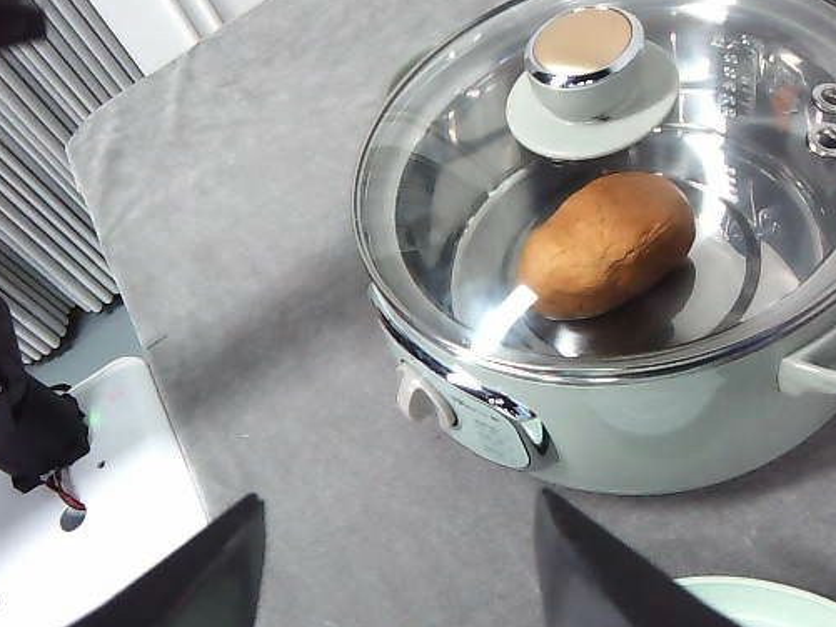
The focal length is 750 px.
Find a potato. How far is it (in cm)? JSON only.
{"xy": [621, 230], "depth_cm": 35.7}
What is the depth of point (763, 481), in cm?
37.4
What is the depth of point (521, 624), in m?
0.38
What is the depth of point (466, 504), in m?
0.42
